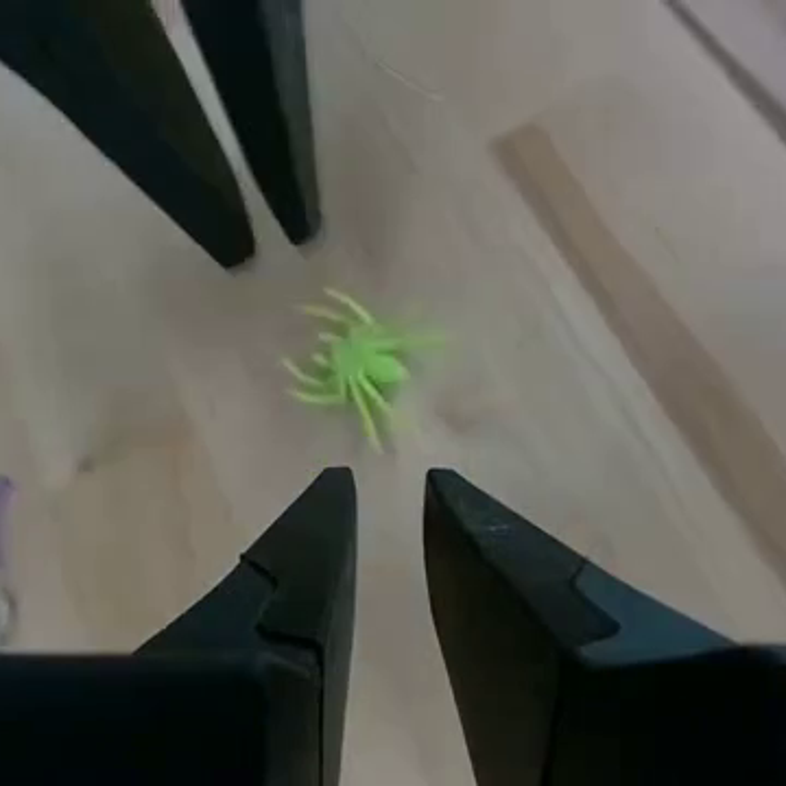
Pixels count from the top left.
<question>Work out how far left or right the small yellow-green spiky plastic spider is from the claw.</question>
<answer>left: 0.005 m</answer>
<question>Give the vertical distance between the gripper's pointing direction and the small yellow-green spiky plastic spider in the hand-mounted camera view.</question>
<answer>up: 0.007 m</answer>
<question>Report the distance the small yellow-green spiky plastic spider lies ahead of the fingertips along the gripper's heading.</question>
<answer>around 0.046 m</answer>
